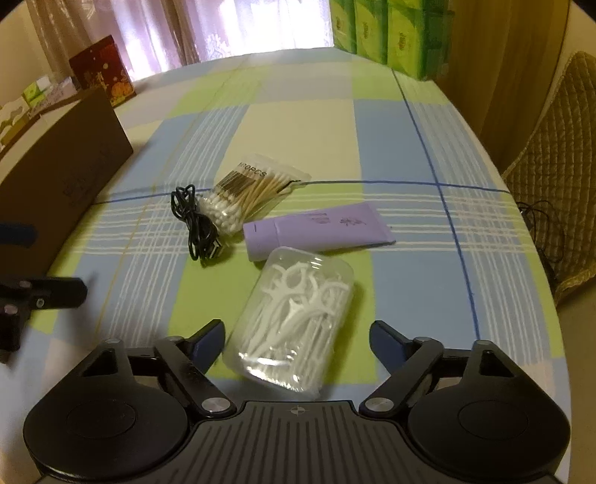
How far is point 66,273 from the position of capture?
0.230 metres

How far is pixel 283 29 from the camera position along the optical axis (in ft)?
3.475

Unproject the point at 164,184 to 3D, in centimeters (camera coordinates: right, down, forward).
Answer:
(-14.7, -8.1, 28.0)

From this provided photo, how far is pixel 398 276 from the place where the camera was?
0.644 ft

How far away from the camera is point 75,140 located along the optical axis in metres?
0.230

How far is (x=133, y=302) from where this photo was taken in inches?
8.07

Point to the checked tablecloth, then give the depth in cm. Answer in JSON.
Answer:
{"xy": [410, 283], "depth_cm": 19.2}

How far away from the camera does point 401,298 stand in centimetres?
18.7

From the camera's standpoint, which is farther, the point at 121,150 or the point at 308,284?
the point at 121,150

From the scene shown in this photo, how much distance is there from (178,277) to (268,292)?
9.1 centimetres

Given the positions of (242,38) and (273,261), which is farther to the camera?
(242,38)

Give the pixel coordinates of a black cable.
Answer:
[197, 227]

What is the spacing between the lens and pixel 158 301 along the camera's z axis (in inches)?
8.01

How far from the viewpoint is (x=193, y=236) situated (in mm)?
216

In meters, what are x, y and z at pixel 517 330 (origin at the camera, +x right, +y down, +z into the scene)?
(0.172, 0.057, 0.158)

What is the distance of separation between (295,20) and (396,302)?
1466 millimetres

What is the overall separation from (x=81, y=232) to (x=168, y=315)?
0.618 feet

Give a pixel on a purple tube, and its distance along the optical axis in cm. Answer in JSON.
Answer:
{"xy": [320, 232], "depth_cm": 20.1}

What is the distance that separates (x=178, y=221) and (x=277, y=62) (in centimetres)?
41.3

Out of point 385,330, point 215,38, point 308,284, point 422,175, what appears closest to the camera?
point 385,330
